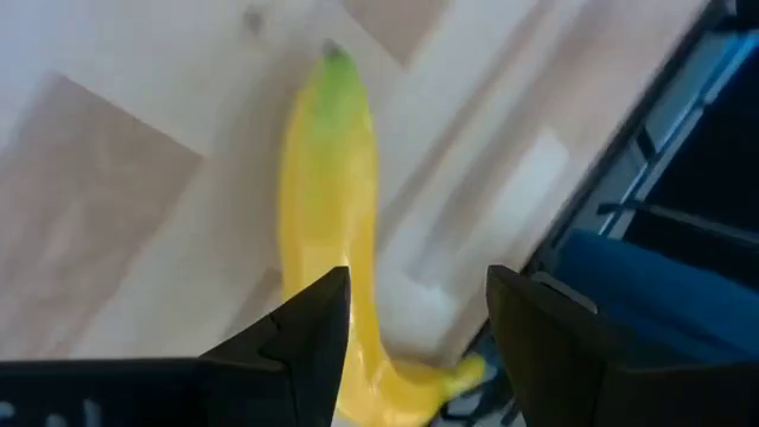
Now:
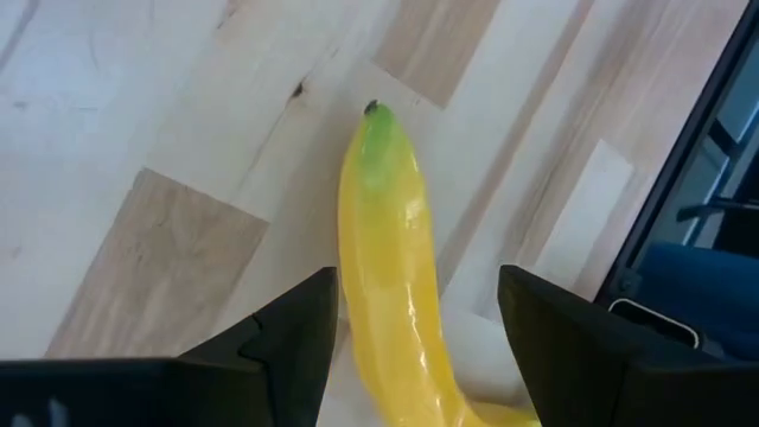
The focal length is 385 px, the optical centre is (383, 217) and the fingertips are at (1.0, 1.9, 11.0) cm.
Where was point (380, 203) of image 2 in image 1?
[328, 156]
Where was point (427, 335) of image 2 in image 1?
[359, 292]
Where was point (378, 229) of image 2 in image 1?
[324, 183]
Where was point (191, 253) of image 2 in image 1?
[111, 176]
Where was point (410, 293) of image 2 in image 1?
[348, 251]
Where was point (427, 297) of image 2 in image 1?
[363, 255]
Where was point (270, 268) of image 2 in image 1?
[202, 207]
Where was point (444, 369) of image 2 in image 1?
[370, 326]
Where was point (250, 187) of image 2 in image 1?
[187, 117]
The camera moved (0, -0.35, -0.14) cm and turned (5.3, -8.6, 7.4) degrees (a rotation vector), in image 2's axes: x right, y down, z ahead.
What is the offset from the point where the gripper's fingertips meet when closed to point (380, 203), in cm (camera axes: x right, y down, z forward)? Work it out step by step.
Same point in image 1: (328, 156)
Lens distortion: small
Without the rotation = (328, 156) rotated by (-5.3, 8.6, -7.4) degrees = (381, 196)
Shift in y = 196 - 203 = -7 px, too small to triangulate
Depth ≈ 13.6 cm
Right of the camera = (x - centre x) · depth / focal length = (380 - 383) · 13.6 / 385 = -0.1 cm
Down from the camera = (y - centre y) · depth / focal length = (203 - 217) · 13.6 / 385 = -0.5 cm
Offset = (right, down, depth) - fingertips = (-0.1, -0.5, 13.6) - (1.0, 1.9, 11.0) = (-1.1, -2.4, 2.6) cm
Between the fingers? no
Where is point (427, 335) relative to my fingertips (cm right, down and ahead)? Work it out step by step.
Same point in image 1: (359, 292)
Lens distortion: small
Without the rotation = (359, 292) rotated by (-5.3, 8.6, -7.4) degrees = (429, 329)
Shift in y = 329 - 335 = -6 px, too small to triangulate
Depth ≈ 14.9 cm
Right of the camera = (x - centre x) · depth / focal length = (427 - 383) · 14.9 / 385 = 1.7 cm
Down from the camera = (y - centre y) · depth / focal length = (335 - 217) · 14.9 / 385 = 4.6 cm
Offset = (right, down, depth) - fingertips = (1.7, 4.6, 14.9) - (1.0, 1.9, 11.0) = (0.7, 2.7, 3.9) cm
Between the fingers? no
